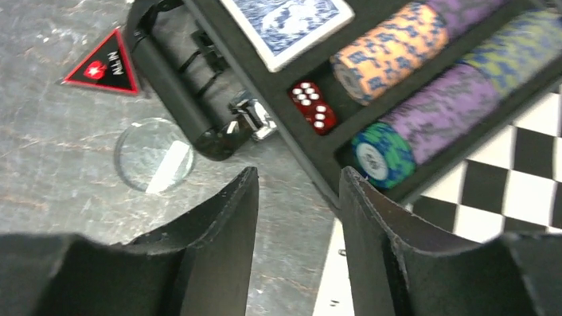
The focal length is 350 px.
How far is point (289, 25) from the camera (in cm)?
22.6
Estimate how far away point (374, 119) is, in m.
0.225
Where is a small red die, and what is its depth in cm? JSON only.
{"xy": [321, 117], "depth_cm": 22.8}
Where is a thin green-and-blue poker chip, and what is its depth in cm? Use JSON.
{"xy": [382, 152], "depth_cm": 21.1}
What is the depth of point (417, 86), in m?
0.228
